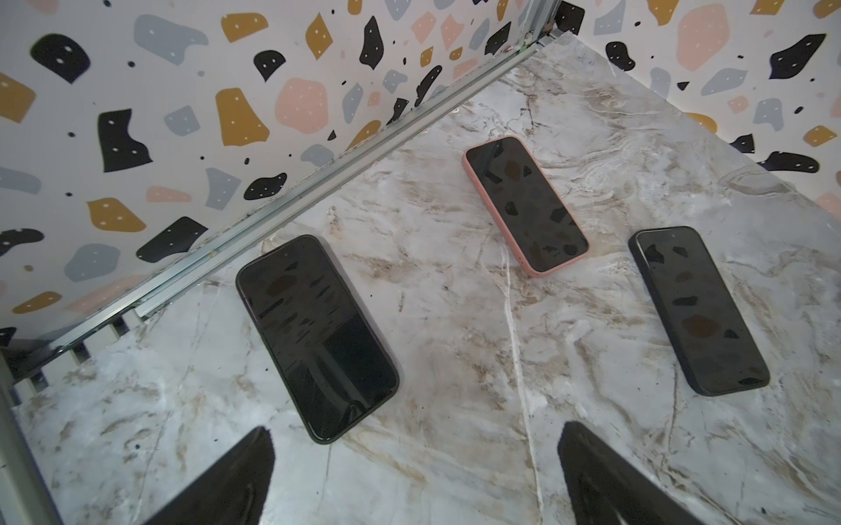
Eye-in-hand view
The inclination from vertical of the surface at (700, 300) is 89 deg.
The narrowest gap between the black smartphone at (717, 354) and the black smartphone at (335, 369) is 245 millimetres.
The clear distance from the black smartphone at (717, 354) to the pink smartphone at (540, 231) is 46 millimetres.
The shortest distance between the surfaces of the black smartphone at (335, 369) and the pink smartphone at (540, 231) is 145 millimetres.
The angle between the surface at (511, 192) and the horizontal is 1 deg.
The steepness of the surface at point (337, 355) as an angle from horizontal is 1 deg.
